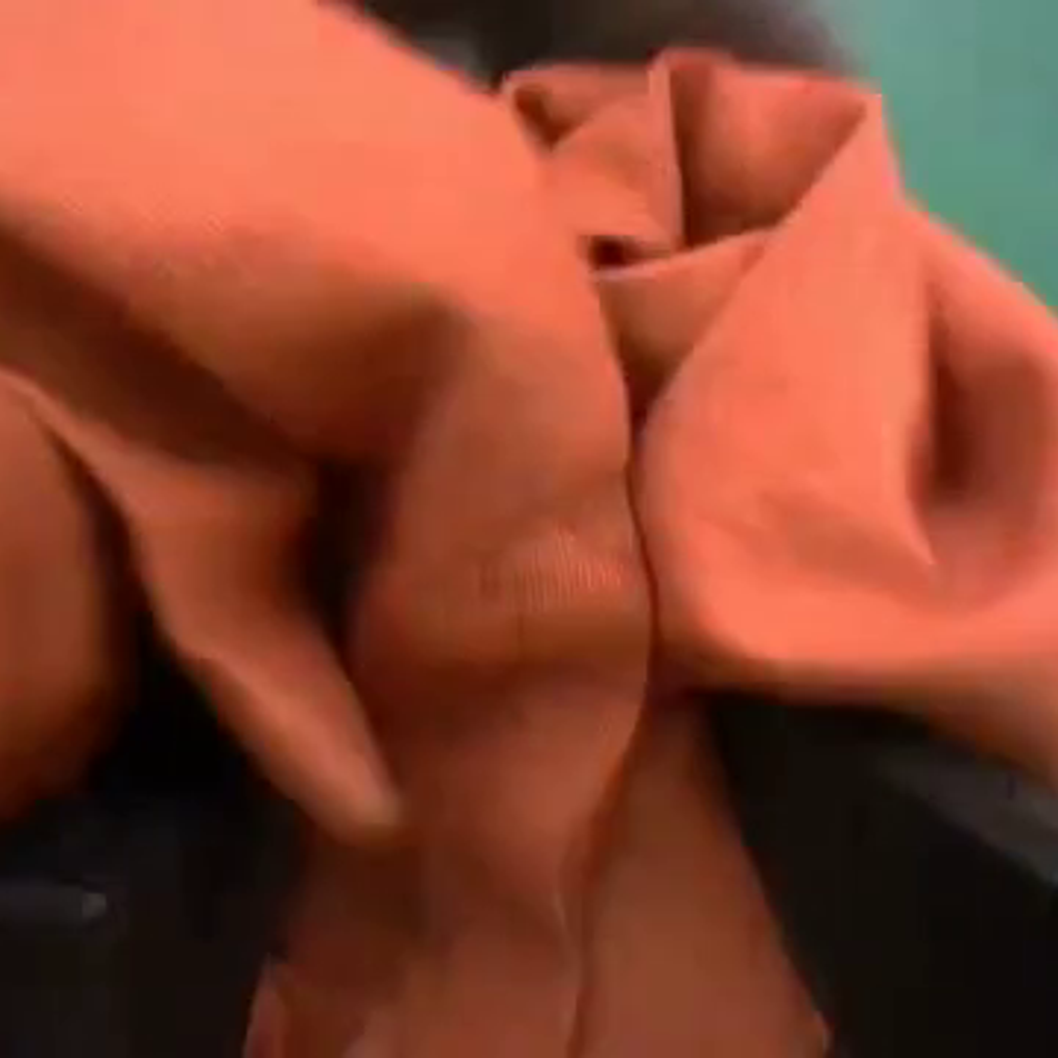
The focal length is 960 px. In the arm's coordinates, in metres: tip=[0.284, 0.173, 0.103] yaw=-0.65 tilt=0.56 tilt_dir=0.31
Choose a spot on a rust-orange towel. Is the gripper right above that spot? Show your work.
Rust-orange towel: pixel (498, 733)
Going straight down, the gripper lands at: (509, 703)
Error right in the picture ≈ -0.012 m
Error up in the picture ≈ -0.001 m
Picture right, in the arm's axes = (cos(yaw), sin(yaw)) = (cos(-0.65), sin(-0.65)) = (0.796, -0.605)
Picture up, in the arm's axes = (-sin(yaw), cos(yaw)) = (0.605, 0.796)
Move = error right × picture right + error up × picture up = -0.012 × (0.796, -0.605) + (-0.001) × (0.605, 0.796) = (-0.010, 0.006) m
Target = tip + move = (0.284, 0.173) + (-0.010, 0.006) = (0.274, 0.179) m
Length of the move = √((-0.010)² + 0.006²) = 0.012 m
Lined up (within 0.02 m)? 0.012 < 0.02, so yes
